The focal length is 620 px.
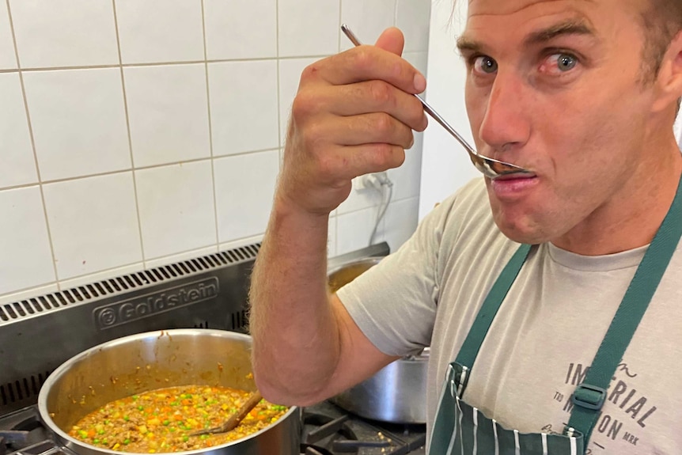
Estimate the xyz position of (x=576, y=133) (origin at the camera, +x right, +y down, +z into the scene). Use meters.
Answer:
(0.25, -0.10, 0.64)

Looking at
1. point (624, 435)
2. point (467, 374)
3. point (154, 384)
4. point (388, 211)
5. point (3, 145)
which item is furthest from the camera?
point (388, 211)

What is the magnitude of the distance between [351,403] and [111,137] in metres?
0.68

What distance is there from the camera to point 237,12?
128 centimetres

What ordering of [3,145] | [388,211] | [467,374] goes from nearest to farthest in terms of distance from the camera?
[467,374] < [3,145] < [388,211]

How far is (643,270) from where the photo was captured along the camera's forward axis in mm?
684

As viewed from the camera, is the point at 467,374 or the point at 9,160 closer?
the point at 467,374

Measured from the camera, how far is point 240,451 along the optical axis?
921 mm

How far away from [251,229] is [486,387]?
0.79 m

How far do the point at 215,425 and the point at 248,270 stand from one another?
35 centimetres

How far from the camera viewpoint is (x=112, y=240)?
1.23m

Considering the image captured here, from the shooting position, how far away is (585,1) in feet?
2.05

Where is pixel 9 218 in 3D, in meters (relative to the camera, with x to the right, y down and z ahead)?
(-0.59, -0.02, 1.10)

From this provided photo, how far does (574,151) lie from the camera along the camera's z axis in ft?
2.14

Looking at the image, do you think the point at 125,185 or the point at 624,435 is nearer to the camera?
the point at 624,435

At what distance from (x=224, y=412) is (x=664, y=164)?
0.88 metres

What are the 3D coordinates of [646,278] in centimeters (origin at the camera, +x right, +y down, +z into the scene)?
(34, 6, 68)

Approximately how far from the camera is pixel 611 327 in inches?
26.9

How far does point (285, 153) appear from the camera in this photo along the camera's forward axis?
0.73 m

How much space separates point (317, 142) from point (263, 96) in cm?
77

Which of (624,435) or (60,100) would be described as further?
(60,100)

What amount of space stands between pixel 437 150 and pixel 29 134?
974 mm

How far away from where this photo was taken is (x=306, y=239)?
771 mm
